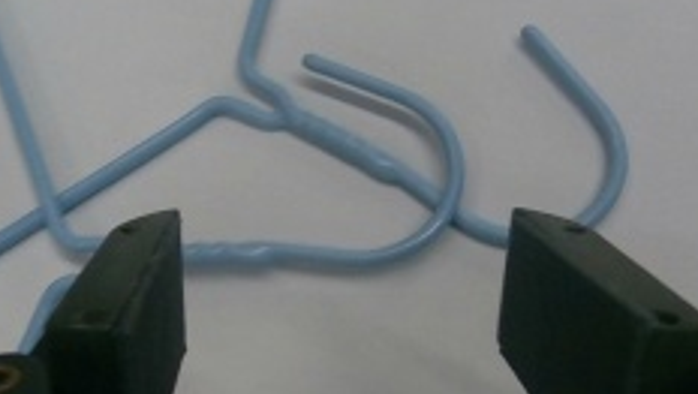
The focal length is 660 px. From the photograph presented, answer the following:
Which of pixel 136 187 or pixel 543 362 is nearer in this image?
pixel 543 362

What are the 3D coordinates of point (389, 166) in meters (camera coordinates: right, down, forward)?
(0.010, -0.007, 0.166)

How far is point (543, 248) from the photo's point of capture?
0.306 ft

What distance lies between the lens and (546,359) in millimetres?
91

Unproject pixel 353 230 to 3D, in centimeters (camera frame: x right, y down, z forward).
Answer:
(0.1, 0.8, 16.2)

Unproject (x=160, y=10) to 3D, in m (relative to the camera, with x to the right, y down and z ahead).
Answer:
(-0.057, -0.056, 0.196)

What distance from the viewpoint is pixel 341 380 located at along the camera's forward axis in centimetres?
14.6

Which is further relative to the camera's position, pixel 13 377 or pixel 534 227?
pixel 534 227

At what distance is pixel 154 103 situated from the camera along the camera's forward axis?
0.181 m

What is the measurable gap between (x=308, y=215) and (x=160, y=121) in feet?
0.168

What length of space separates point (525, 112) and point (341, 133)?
4.7 cm

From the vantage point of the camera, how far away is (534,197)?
163mm

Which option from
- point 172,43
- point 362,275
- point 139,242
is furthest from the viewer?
point 172,43

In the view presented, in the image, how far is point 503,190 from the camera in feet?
0.538

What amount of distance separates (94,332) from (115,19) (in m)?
0.152

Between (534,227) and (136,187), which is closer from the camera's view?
(534,227)

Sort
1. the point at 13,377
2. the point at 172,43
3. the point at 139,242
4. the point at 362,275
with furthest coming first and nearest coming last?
the point at 172,43 > the point at 362,275 > the point at 139,242 > the point at 13,377

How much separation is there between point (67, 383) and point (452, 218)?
4.31 inches

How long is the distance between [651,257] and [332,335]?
7.5 centimetres

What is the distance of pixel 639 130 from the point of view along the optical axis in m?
0.169

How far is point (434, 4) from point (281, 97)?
0.172 ft

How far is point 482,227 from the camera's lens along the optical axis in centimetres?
15.8

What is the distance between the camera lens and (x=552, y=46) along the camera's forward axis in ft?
0.586
